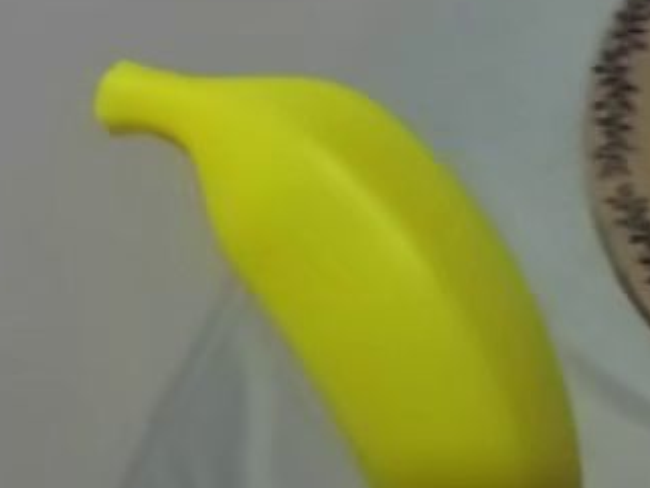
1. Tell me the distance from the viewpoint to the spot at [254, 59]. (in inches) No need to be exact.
About 19 in.
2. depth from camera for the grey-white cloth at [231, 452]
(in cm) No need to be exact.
About 56 cm.
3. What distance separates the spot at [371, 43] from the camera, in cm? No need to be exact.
About 54 cm.
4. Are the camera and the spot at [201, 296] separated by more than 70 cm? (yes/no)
No.
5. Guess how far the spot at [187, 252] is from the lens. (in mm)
About 517 mm.
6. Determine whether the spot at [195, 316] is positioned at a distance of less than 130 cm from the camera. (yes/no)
Yes.
